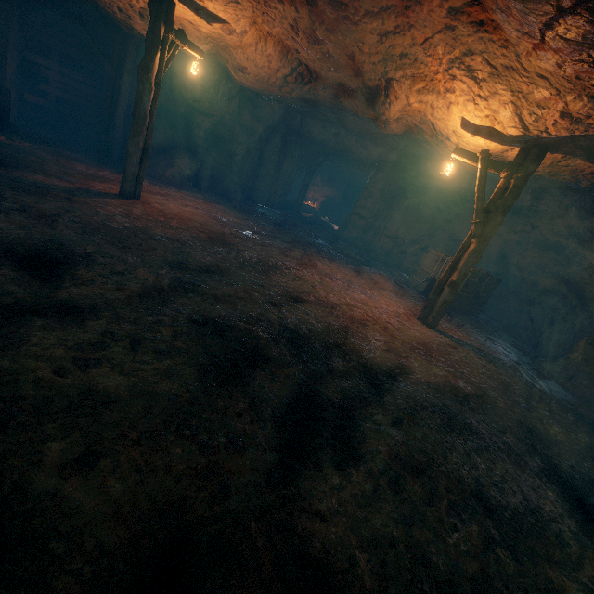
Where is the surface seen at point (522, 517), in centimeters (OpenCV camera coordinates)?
(226, 221, 297)

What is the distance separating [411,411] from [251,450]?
2291 millimetres

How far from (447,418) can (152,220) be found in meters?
7.24

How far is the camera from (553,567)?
2.60m

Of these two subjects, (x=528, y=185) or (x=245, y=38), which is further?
(x=528, y=185)

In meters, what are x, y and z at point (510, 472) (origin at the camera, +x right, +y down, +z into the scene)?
(2.53, 2.08, 3.52)

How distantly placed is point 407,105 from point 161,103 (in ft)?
35.8

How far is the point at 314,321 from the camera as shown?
5.42 meters

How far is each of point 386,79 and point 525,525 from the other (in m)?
8.79

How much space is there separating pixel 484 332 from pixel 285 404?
9.17 meters

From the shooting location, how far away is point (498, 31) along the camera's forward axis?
4.55 meters

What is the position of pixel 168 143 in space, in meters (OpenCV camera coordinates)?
(-5.90, -7.05, 13.64)

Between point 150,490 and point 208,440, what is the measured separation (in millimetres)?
556

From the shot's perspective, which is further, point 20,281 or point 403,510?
point 20,281

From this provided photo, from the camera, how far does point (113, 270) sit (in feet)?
14.3

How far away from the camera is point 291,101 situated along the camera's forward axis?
11.6 meters

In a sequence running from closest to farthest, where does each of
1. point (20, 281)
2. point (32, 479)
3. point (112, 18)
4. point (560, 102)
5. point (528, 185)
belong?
1. point (32, 479)
2. point (20, 281)
3. point (560, 102)
4. point (112, 18)
5. point (528, 185)

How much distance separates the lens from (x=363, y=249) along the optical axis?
1593cm

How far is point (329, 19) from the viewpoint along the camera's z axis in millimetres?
6395

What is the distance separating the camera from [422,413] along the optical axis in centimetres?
389

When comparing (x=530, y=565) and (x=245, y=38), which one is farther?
(x=245, y=38)

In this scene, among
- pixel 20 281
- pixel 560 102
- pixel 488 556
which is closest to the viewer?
pixel 488 556

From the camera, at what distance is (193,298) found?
4.46 meters
